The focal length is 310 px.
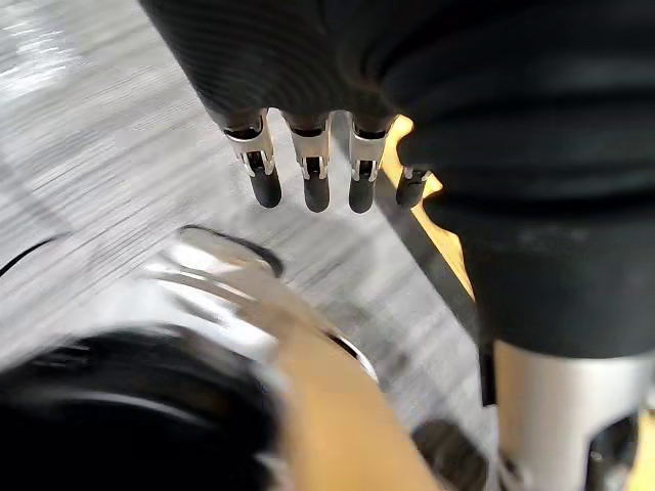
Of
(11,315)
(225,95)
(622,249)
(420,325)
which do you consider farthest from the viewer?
(420,325)

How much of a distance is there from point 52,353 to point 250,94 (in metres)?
0.15

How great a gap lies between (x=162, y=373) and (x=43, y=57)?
0.66 metres

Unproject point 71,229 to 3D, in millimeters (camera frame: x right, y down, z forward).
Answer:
(-408, -40, 476)

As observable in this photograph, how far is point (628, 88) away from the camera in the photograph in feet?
0.13

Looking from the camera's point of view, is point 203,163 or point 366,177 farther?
point 203,163

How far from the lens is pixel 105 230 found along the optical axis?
49.0 centimetres

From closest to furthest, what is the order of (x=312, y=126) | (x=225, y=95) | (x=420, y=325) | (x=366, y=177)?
(x=225, y=95), (x=312, y=126), (x=366, y=177), (x=420, y=325)

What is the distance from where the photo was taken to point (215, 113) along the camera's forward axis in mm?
105

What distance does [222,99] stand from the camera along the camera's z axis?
9.3cm

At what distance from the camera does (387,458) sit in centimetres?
12.6

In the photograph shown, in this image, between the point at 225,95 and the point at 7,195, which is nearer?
the point at 225,95

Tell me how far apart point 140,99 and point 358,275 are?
49.3cm

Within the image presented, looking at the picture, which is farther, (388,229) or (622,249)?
(388,229)

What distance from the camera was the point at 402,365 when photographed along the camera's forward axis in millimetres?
609

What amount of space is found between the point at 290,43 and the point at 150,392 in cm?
14.5

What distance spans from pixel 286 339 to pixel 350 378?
4.3 cm

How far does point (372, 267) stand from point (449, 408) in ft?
1.08

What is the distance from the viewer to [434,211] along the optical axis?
6.5 cm

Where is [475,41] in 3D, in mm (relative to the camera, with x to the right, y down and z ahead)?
(20, -31, 44)

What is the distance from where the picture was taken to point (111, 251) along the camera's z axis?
0.49 m

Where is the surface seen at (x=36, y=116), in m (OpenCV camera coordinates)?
(-0.482, -0.224, 0.491)

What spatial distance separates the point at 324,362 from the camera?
0.17 metres
